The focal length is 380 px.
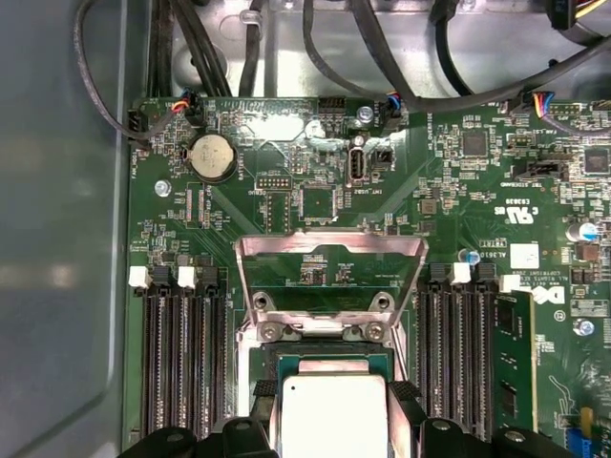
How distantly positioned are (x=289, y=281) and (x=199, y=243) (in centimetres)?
4.5

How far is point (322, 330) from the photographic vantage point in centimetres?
16.7

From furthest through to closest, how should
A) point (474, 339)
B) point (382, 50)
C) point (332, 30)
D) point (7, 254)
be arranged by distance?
1. point (332, 30)
2. point (474, 339)
3. point (382, 50)
4. point (7, 254)

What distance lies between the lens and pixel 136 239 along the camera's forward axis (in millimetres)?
175

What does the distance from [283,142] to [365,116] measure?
4.0 centimetres

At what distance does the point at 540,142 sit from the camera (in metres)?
0.18

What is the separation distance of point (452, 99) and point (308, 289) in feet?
0.35

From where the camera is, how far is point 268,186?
176mm

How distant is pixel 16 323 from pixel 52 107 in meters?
0.07

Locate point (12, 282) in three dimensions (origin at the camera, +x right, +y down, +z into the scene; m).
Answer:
(-0.086, 0.014, 0.109)

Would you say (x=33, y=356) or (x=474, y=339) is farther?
(x=474, y=339)

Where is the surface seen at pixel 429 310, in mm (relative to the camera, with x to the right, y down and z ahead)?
(56, 35, 170)

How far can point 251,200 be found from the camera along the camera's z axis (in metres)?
0.18

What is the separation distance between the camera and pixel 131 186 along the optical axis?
176 millimetres

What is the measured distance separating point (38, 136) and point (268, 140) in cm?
9.0

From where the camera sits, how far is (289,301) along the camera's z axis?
0.568 ft

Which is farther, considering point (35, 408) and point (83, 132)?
point (83, 132)

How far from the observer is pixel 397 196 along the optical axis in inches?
6.94

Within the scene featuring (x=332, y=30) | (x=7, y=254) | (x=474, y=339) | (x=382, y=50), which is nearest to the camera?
(x=7, y=254)

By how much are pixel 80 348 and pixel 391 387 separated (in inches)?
4.70

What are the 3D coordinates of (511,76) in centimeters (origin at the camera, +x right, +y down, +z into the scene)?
(10.6, -8.1, 19.3)

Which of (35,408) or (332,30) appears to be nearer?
(35,408)

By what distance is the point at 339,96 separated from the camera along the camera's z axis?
0.17 meters
